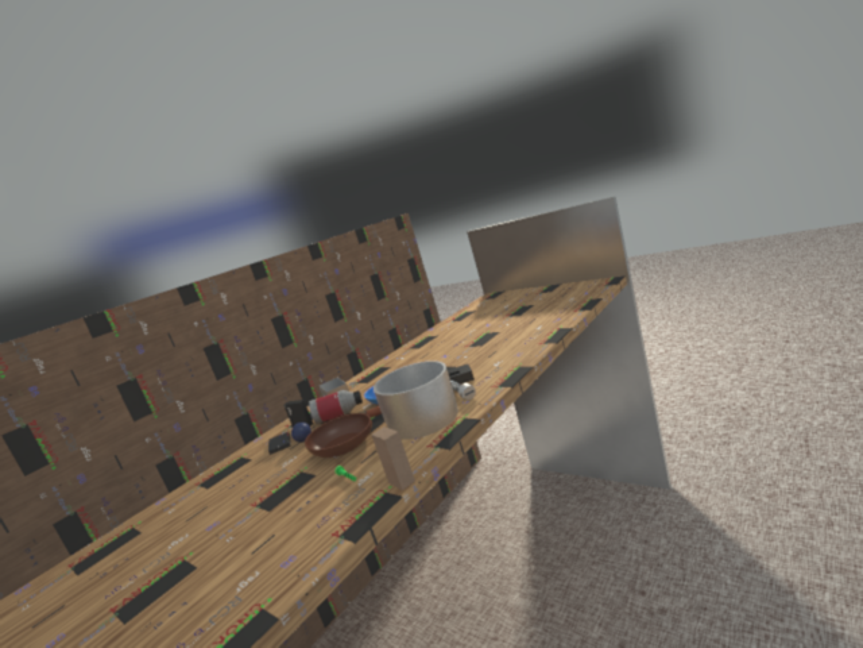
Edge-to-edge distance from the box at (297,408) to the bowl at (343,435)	11 cm
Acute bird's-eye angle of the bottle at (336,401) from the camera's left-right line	9 deg
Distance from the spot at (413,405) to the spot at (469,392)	15 cm
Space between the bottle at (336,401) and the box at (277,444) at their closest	6 cm
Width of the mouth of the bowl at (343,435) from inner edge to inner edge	12 cm
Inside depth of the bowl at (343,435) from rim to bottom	3 cm
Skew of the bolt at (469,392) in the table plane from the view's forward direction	22 deg
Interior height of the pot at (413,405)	9 cm
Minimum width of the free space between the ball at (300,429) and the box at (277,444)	1 cm
